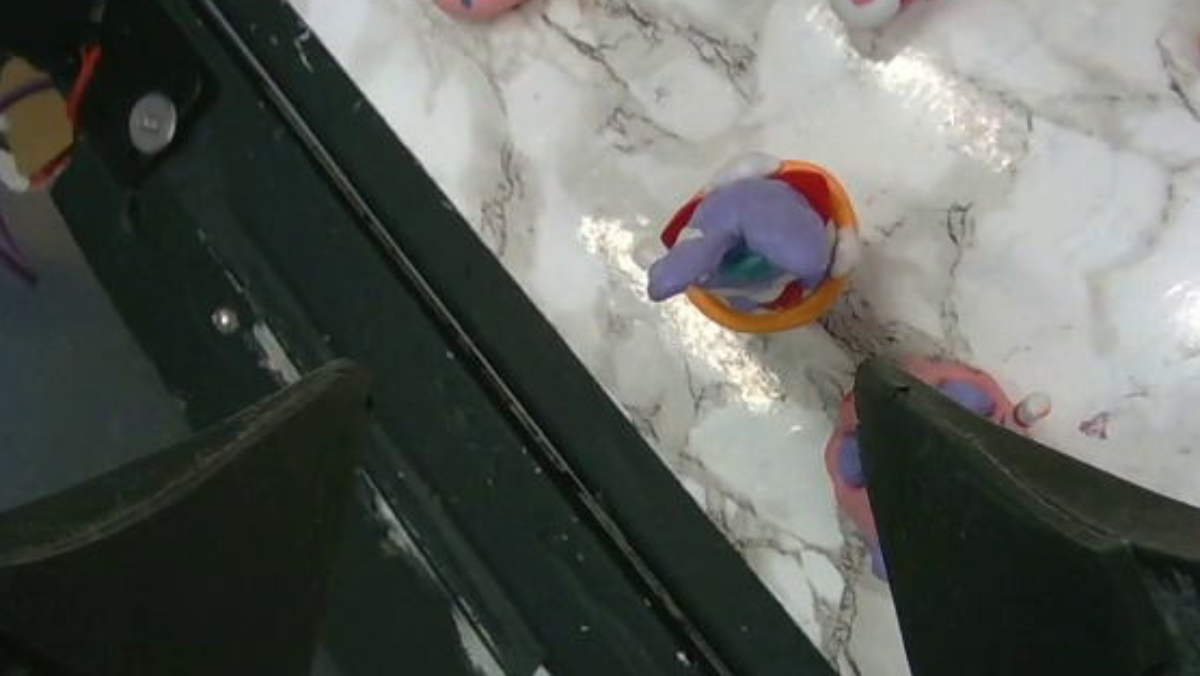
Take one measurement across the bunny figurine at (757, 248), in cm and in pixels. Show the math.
True size ≈ 4.8 cm
Edges: (729, 327), (789, 163)
Apparent size = √((789 − 729)² + (327 − 163)²) = 175 px
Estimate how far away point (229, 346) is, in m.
0.367
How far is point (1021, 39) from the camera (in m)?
0.253
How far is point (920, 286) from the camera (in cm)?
26.0
